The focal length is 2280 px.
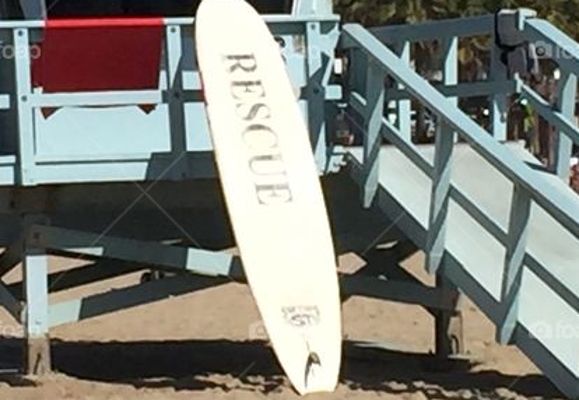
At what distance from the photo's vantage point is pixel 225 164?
520 inches

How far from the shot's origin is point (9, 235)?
1502 cm

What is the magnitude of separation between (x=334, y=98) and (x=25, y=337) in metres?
2.46

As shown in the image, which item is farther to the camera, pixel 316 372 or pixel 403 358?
pixel 403 358

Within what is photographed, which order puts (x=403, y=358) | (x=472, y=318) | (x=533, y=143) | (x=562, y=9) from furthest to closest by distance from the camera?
(x=562, y=9), (x=533, y=143), (x=472, y=318), (x=403, y=358)

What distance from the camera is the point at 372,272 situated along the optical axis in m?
15.7

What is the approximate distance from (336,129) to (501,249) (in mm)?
1459

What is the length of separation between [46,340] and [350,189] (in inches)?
84.8

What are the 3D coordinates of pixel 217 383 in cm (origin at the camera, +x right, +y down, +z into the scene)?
(-45, 115, 1430)

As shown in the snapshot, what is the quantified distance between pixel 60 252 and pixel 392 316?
5.58 m

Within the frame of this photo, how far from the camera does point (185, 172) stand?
13874 millimetres

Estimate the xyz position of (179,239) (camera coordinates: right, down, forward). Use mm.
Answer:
(-725, 263, 15042)

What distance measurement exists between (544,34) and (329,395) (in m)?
2.66

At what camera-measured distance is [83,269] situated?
16.5m

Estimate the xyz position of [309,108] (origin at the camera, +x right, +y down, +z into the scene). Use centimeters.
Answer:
(13, -57, 1417)

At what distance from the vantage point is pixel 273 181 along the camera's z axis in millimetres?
13321

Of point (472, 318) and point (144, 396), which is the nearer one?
point (144, 396)

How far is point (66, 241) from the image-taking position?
46.7ft

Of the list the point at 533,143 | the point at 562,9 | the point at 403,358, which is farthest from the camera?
the point at 562,9

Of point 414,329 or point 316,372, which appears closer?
point 316,372

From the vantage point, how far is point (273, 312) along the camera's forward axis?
13050mm

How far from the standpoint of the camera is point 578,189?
143 ft

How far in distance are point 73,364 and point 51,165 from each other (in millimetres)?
2864
